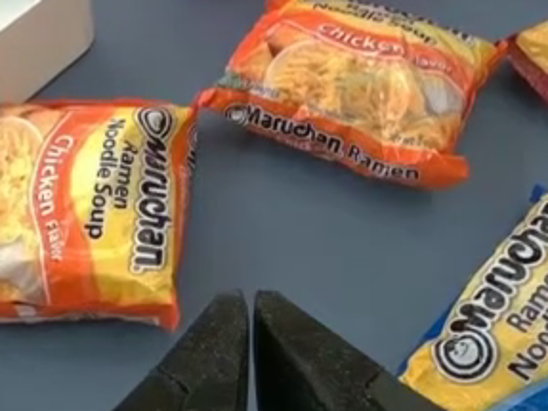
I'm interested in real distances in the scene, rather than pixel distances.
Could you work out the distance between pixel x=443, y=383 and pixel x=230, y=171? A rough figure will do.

About 15 cm, straight-line.

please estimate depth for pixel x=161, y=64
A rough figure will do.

I'd say 37 cm.

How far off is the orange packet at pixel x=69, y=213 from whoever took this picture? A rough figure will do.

26 cm.

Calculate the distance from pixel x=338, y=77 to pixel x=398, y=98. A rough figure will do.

Roughly 3 cm.

